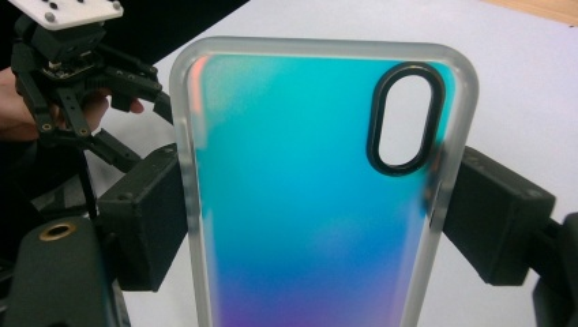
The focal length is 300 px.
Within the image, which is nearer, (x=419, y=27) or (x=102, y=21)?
(x=102, y=21)

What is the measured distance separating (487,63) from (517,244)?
11.64 inches

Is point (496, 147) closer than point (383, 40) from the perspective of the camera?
Yes

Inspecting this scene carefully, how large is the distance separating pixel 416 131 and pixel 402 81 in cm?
7.0

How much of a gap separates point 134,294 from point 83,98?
0.189 m

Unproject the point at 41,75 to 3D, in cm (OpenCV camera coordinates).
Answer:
(-19.3, -6.9, 23.0)

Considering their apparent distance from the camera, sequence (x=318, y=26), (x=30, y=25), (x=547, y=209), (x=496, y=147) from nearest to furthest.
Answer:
(x=547, y=209) < (x=30, y=25) < (x=496, y=147) < (x=318, y=26)

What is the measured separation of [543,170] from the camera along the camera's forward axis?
0.225 meters

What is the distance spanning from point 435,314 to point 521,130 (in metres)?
0.170

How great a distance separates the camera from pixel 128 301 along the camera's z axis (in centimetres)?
26.8

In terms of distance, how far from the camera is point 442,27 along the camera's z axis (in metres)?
0.338

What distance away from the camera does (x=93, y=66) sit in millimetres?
254

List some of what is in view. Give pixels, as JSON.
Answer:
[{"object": "phone case", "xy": [307, 205]}]

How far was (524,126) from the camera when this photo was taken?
0.249m

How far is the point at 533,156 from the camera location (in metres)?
0.233

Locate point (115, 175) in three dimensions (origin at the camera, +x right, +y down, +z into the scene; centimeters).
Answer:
(-21.4, 1.5, 36.4)

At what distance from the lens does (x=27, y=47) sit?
0.224 m

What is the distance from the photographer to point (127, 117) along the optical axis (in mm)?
421
